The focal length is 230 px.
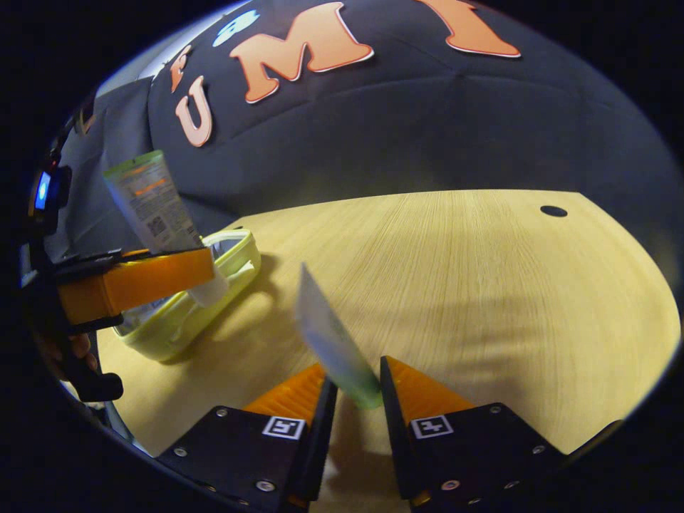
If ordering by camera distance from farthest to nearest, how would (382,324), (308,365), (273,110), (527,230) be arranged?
(273,110) > (527,230) > (382,324) > (308,365)

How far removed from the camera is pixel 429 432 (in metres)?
0.06

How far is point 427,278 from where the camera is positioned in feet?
0.84

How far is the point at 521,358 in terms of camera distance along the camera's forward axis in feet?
0.43

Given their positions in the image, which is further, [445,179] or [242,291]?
[445,179]

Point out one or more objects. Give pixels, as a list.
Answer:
- small tube [330, 342]

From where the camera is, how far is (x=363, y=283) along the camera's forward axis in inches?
11.07

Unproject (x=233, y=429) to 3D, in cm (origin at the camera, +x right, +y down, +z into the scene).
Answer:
(-4.4, 7.5, 5.9)

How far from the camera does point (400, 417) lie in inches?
3.04

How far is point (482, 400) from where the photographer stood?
116 millimetres

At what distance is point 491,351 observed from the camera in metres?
0.15

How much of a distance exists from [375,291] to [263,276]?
19.7 centimetres

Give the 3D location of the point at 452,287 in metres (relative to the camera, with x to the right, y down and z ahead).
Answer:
(0.120, 0.036, 0.232)

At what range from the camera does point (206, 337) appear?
260 millimetres

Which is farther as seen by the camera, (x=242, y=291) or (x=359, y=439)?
(x=242, y=291)

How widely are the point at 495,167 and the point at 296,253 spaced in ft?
1.58

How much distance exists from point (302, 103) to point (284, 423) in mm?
631

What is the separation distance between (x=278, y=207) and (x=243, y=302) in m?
0.52
